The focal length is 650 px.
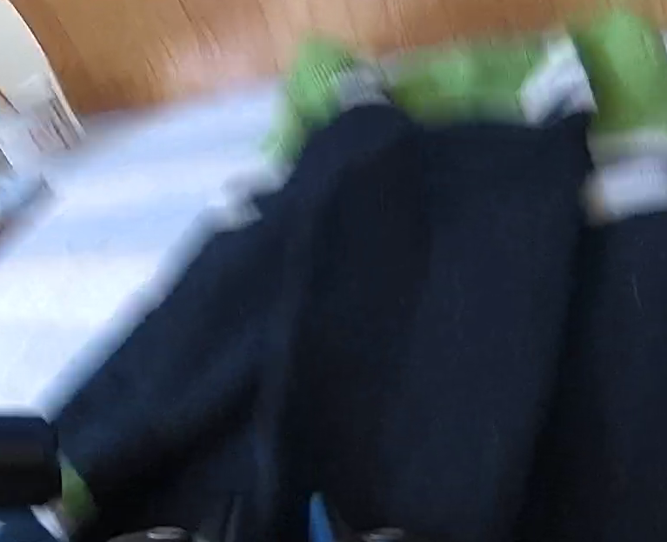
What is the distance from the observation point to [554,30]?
1.549ft

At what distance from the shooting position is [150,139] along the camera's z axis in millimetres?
654

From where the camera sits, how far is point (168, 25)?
0.61m

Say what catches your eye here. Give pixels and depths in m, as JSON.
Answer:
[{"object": "mug", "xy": [16, 134], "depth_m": 0.628}]

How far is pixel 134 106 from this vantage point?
714 mm

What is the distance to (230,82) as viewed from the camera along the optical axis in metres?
0.64

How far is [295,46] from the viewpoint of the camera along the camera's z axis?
0.58 m
